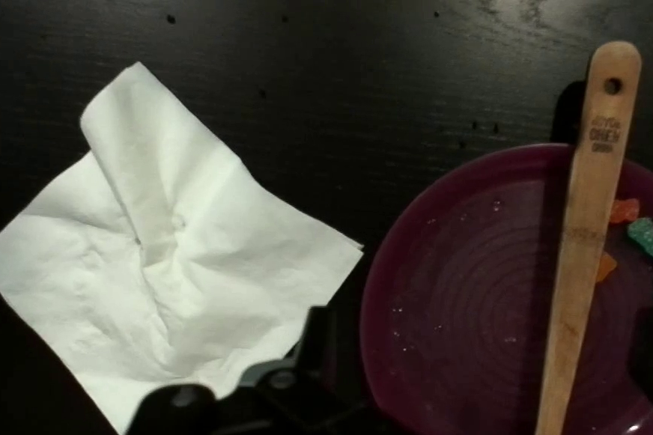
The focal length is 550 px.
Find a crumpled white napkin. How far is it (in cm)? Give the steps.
Position in the image: (186, 254)
Opposite edges: (70, 371), (242, 163)
Span in the image = sqrt((242 - 70)**2 + (371 - 163)**2) = 270 px
Real span ~ 15.4 cm
Depth = focal length * real span / span in the image = 550 * 15.4 / 270 = 31.4 cm
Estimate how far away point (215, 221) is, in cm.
28.4
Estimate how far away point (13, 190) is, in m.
0.302
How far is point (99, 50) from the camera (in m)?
0.288
